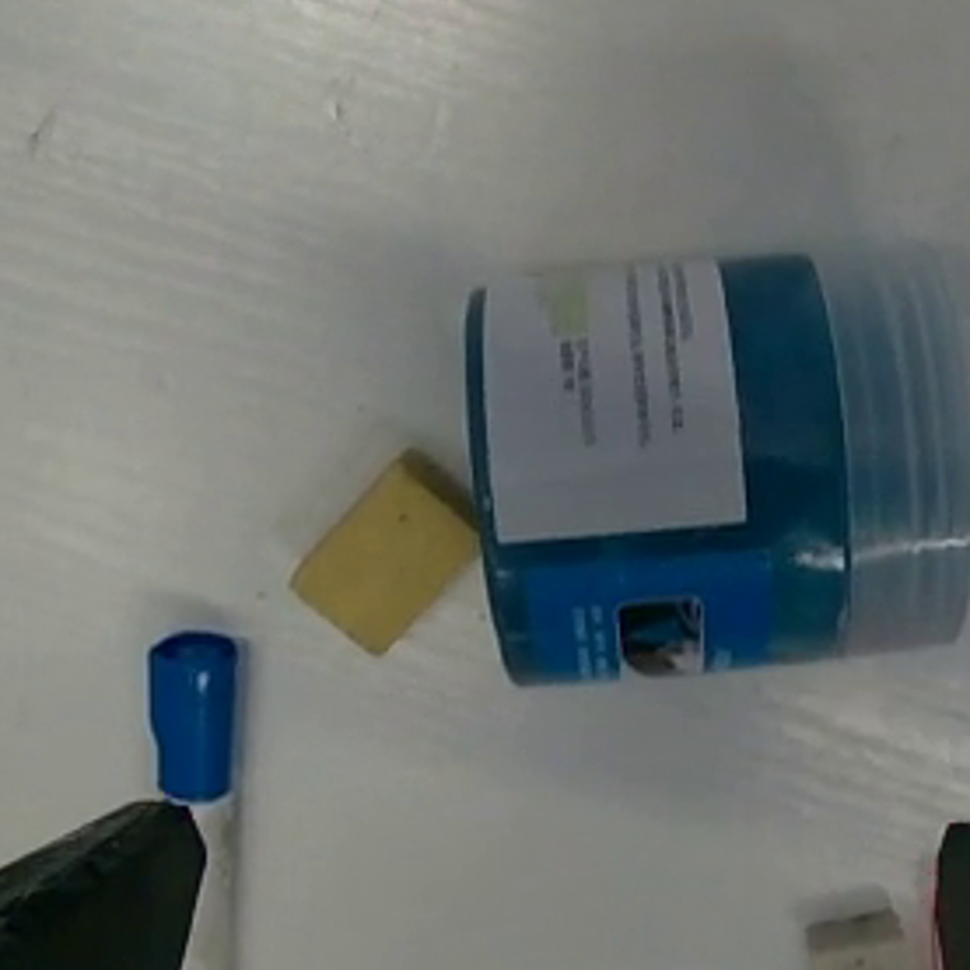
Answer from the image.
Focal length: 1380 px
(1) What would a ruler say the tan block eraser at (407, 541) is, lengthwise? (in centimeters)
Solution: Somewhere around 3.4 centimeters.
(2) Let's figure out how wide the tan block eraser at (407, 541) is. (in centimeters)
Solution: Somewhere near 2.2 centimeters.
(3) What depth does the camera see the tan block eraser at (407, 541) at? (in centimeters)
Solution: Its depth is about 24.9 centimeters.
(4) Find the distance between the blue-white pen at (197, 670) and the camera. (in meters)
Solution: Its depth is about 0.258 meters.
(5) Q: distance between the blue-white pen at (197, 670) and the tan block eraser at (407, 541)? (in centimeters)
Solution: Just about 4.8 centimeters.
